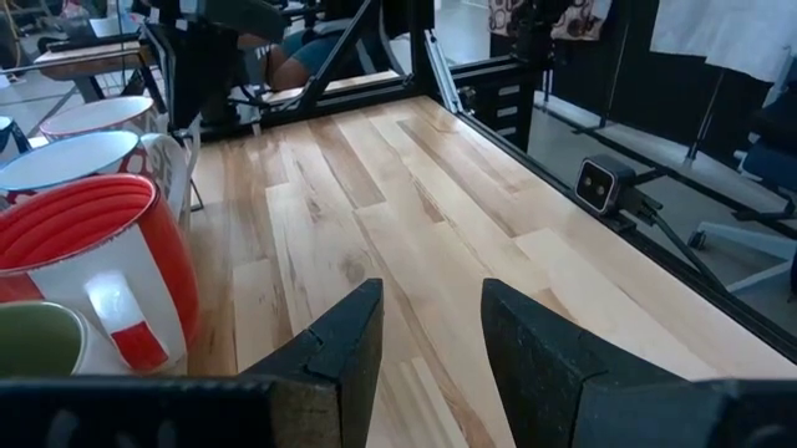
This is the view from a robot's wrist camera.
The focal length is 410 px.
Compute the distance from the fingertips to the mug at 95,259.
The distance separating the mug at 95,259 from the fingertips is 0.169m.
